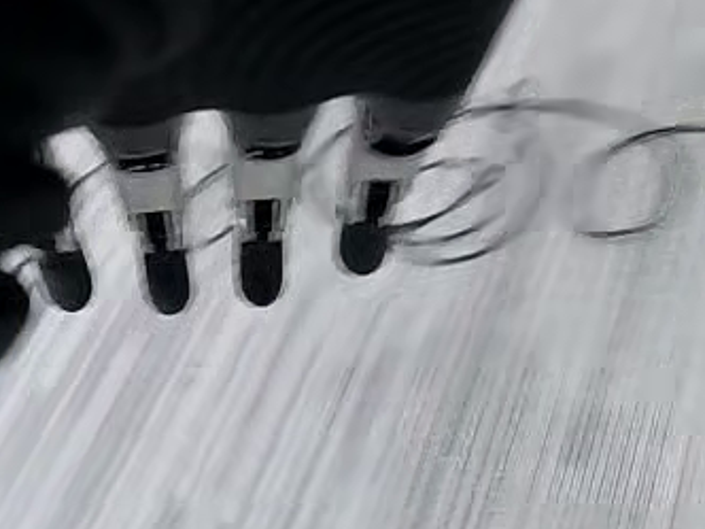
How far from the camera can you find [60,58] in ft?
0.171

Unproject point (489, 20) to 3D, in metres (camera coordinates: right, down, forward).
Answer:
(0.013, -0.024, 0.076)

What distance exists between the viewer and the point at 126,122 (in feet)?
0.306

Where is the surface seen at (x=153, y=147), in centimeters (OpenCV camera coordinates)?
(-3.4, -2.0, 11.4)

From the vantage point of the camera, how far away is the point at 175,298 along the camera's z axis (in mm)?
194

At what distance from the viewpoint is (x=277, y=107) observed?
76 millimetres

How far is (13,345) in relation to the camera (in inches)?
2.56

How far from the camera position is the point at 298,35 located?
68 mm

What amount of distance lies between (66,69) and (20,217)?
13 millimetres

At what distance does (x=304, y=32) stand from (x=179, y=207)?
0.086 meters

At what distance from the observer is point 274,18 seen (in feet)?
0.215

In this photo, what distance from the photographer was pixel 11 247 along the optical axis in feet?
0.193

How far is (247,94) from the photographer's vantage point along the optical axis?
73mm

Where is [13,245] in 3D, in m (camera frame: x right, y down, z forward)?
(-0.031, -0.002, 0.059)
